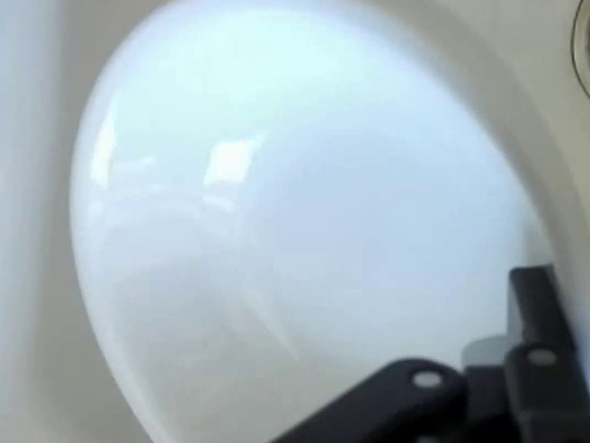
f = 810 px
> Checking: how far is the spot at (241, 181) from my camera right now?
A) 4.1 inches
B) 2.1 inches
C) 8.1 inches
C
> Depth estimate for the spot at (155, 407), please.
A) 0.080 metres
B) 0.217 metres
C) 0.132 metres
B
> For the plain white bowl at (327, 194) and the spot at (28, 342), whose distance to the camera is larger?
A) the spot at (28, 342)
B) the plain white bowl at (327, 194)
A
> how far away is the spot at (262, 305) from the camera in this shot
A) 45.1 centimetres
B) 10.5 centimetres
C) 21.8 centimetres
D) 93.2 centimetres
C
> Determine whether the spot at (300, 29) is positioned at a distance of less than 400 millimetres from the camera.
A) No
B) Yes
B
